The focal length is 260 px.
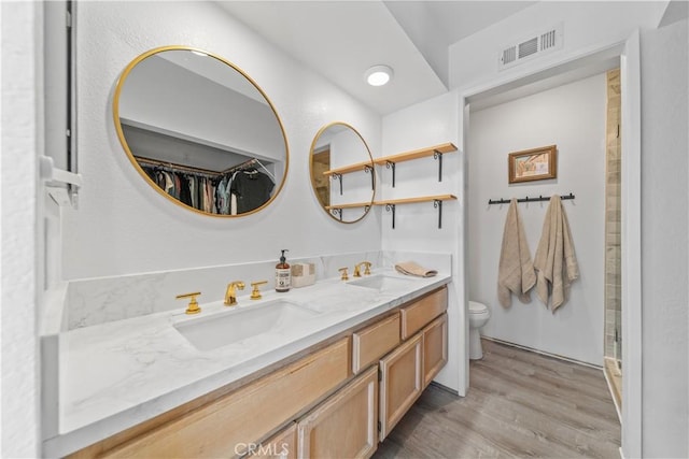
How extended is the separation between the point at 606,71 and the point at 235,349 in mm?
3196

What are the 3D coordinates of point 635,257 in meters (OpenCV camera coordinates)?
(1.37, 0.13, 1.22)

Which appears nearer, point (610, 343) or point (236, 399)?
point (236, 399)

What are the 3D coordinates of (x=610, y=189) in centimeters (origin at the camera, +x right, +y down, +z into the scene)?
(208, -31, 202)

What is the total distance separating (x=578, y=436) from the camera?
1413mm

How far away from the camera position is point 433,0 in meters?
1.58

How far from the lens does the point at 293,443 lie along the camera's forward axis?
0.76m

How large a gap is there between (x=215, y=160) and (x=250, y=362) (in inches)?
34.7

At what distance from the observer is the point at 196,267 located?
107 centimetres

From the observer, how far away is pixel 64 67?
48 centimetres

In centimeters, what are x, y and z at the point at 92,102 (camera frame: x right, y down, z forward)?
(-83, -42, 85)

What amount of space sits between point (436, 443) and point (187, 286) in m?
1.48

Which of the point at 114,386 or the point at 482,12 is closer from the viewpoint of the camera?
the point at 114,386

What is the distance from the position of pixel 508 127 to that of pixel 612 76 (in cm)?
74

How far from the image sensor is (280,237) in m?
1.39

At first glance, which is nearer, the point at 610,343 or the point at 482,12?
the point at 482,12

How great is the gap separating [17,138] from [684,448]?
2.29m

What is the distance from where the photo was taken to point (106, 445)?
0.46m

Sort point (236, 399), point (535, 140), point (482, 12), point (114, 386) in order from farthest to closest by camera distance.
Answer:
point (535, 140) → point (482, 12) → point (236, 399) → point (114, 386)

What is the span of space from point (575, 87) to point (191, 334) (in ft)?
10.7

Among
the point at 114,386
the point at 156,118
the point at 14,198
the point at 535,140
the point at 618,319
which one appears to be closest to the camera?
the point at 14,198

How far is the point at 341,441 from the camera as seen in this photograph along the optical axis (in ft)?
3.06

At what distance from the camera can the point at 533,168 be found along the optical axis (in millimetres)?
2387
